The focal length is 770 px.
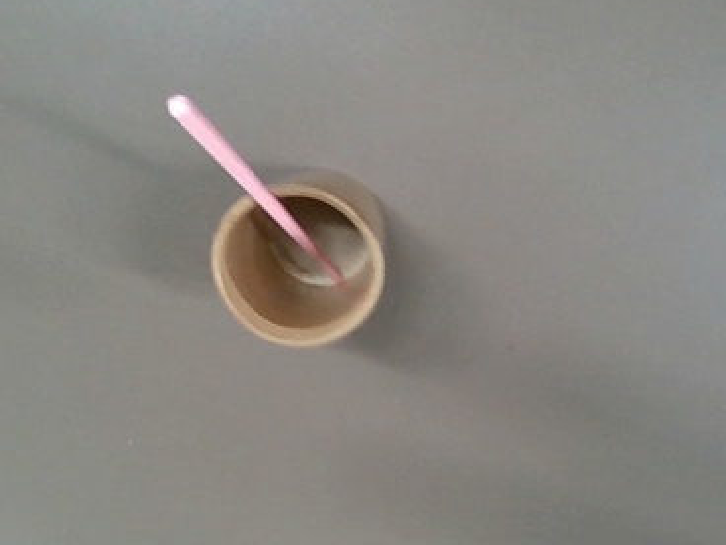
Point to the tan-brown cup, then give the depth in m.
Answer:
(298, 265), 0.481 m

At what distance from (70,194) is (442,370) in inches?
10.54

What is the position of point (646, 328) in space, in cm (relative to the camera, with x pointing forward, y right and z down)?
(49.5, 18.5, 3.7)

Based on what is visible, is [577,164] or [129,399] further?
[129,399]

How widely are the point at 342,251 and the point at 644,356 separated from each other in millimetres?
210

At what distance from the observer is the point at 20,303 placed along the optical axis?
0.51m

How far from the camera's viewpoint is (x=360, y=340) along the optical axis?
0.50m

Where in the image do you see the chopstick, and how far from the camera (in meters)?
(243,180), 0.359 meters

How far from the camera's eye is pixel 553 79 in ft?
1.53

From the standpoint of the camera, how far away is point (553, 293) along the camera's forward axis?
1.617 feet

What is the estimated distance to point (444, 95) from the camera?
1.548ft

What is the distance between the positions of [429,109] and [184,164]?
15.8 centimetres

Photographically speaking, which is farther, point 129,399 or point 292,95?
point 129,399

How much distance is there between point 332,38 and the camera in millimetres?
468

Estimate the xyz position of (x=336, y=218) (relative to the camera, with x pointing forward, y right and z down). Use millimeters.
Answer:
(484, -17, -34)

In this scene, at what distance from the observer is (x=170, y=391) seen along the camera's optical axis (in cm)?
51.6

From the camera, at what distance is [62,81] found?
47.9 cm

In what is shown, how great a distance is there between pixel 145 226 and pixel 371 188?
0.487ft
